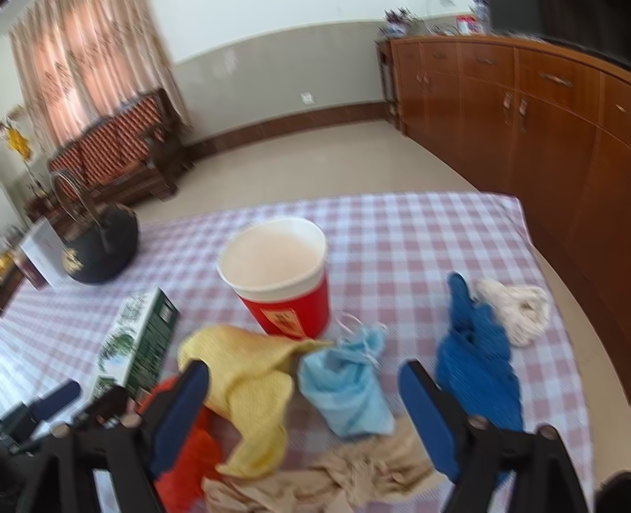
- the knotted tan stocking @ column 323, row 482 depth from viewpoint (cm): 10.2
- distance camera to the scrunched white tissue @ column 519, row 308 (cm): 15.8
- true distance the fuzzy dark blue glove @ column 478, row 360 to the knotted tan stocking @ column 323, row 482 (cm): 10.2
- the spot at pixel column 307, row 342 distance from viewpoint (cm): 15.9
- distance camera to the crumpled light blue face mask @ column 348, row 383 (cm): 14.5
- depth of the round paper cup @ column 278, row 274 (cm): 16.1
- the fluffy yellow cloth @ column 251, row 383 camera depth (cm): 13.4
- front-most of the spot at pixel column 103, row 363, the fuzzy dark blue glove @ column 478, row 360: fuzzy dark blue glove @ column 478, row 360
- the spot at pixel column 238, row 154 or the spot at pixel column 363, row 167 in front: spot at pixel column 363, row 167
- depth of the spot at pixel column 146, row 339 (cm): 19.8
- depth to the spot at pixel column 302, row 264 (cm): 16.1
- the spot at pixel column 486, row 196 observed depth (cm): 31.5
